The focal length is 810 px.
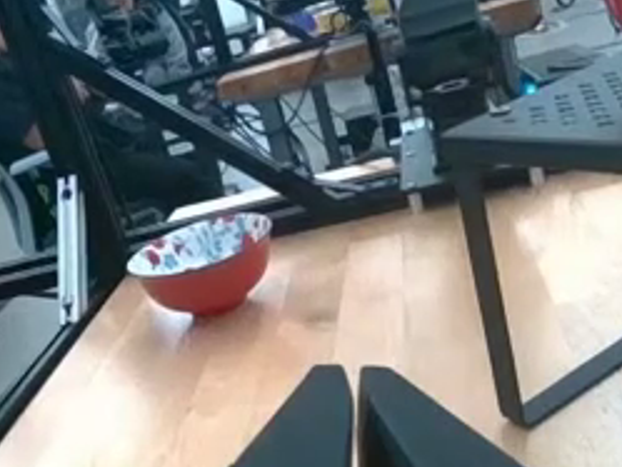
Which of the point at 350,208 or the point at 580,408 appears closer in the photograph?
the point at 580,408

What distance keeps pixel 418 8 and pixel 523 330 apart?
1.017ft

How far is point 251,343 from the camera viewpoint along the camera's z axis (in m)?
0.60

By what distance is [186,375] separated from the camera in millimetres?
579

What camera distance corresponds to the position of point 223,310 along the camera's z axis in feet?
2.21

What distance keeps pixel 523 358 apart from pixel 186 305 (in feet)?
0.95

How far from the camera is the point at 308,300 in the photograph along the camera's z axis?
0.63m

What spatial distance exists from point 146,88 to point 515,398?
1.824 feet

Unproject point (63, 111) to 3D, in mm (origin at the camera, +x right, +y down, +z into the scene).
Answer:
(-237, -117, 777)

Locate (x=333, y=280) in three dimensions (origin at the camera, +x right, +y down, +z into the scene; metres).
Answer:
(0.017, 0.039, 0.655)

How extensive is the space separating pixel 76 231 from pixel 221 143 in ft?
0.56

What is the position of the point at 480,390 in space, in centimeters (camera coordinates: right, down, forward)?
(9.6, 8.9, 45.9)

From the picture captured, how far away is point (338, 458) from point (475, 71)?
66.8cm

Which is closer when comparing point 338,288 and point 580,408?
point 580,408

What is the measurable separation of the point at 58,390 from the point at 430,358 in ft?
0.96

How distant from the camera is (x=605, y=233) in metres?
0.60

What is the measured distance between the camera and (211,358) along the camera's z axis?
59.2 cm

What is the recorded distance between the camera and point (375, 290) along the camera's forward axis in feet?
2.03

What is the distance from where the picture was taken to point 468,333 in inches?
20.64

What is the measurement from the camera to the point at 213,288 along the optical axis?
65.6 centimetres
